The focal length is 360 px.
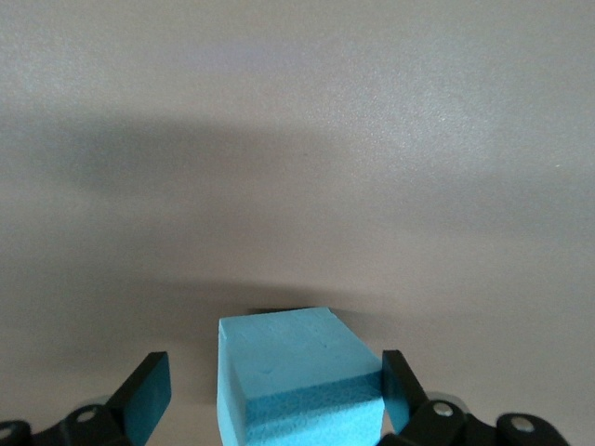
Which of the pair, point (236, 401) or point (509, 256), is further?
point (509, 256)

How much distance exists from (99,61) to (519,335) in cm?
26.1

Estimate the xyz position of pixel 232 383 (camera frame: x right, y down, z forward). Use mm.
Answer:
(-27, 64, 144)

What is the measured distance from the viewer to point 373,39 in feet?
0.538

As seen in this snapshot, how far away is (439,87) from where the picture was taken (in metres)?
0.170

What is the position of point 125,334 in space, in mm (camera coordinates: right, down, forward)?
(-95, 60, 196)

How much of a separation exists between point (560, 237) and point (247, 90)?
0.589 feet

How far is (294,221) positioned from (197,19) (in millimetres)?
103

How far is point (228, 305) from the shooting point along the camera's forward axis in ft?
0.636

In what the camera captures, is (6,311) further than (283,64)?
Yes

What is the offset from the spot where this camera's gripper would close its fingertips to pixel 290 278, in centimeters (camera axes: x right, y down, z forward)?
(0.6, -3.1, 2.7)

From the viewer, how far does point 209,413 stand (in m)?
0.210

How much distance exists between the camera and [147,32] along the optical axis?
0.160 meters

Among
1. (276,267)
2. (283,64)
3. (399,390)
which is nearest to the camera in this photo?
(399,390)

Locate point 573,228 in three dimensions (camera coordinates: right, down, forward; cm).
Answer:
(14.6, 0.2, 19.0)

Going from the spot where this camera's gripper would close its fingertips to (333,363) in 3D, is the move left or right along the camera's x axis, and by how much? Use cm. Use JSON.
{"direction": "right", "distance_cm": 2.5}

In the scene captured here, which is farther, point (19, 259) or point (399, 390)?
point (19, 259)

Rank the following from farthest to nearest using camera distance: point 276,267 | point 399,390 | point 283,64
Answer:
1. point 276,267
2. point 283,64
3. point 399,390

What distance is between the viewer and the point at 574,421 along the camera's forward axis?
0.220 meters

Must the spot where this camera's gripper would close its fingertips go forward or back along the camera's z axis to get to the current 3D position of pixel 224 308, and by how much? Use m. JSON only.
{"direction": "forward", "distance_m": 0.031}

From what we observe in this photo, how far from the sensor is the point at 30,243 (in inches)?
7.17

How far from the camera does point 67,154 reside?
0.564 ft

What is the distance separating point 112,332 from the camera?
0.642 ft

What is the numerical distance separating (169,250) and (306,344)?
8.5cm

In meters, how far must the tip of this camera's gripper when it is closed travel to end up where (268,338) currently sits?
0.008

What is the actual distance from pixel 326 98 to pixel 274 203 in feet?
0.185

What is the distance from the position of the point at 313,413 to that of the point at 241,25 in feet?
0.544
